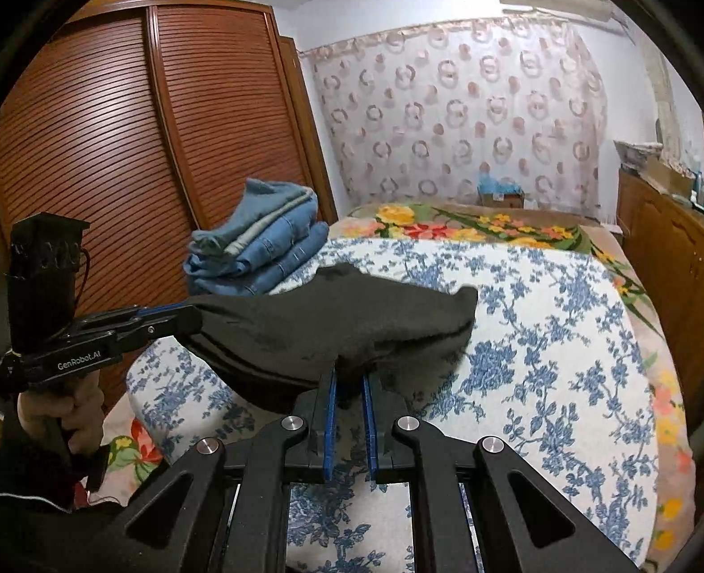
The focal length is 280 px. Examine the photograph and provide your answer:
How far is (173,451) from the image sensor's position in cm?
22.3

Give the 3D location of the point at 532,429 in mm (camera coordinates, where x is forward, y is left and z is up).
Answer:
(174, -150, -114)

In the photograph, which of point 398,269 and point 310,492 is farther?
point 398,269

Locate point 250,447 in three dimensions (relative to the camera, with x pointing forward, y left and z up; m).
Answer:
(0.066, 0.028, -0.044)

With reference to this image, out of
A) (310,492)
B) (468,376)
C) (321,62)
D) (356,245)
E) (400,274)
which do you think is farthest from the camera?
(321,62)

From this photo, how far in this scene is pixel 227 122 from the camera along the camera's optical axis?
0.880 m

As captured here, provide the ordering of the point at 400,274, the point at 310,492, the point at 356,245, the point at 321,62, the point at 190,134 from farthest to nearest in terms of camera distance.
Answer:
the point at 321,62, the point at 190,134, the point at 356,245, the point at 400,274, the point at 310,492

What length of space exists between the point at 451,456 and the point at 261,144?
1258 millimetres

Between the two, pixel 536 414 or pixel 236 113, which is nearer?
pixel 536 414

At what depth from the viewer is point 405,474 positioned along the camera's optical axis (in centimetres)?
6.3

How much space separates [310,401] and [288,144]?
52.97 inches

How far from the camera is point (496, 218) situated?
3.878 feet

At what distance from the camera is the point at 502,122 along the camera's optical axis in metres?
1.464

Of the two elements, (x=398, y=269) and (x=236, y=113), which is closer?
(x=398, y=269)

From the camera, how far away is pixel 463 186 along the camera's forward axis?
1.852m

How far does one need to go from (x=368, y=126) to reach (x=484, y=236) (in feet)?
4.710

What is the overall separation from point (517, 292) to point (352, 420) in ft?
0.884

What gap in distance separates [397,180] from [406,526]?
86.91 inches

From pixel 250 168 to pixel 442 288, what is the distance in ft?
3.182

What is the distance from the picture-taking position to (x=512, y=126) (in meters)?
1.443

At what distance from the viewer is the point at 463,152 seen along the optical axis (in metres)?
1.718

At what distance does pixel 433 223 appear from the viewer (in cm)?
122.1

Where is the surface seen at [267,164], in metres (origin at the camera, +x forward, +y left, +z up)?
(1.099, 0.362, 0.533)
